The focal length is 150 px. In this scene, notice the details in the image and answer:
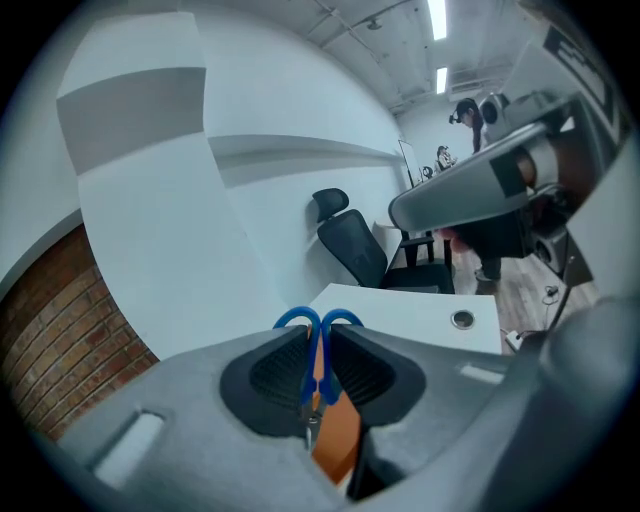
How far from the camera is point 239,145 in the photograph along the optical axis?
504 millimetres

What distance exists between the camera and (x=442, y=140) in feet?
7.745

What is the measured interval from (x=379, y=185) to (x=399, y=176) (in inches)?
58.54

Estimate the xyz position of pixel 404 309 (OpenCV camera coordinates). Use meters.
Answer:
(0.243, 0.163, 0.383)

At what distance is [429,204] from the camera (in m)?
0.066

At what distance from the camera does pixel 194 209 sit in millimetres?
332

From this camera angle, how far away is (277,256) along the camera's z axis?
72.2 cm

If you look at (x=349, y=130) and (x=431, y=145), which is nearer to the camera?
(x=349, y=130)

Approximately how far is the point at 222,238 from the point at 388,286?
3.168 ft

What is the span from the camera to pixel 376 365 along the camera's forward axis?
6.2cm

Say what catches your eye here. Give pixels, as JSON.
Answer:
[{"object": "orange container", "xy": [339, 435]}, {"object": "scissors", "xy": [317, 365]}]

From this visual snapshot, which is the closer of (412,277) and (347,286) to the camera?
(347,286)

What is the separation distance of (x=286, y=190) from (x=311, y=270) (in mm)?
475

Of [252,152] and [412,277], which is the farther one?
[412,277]

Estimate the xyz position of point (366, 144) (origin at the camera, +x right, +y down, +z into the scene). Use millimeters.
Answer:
(461, -1072, 1260)

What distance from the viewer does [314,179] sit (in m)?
0.938

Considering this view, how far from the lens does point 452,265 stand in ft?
4.286

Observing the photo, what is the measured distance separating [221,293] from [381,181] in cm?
216.9
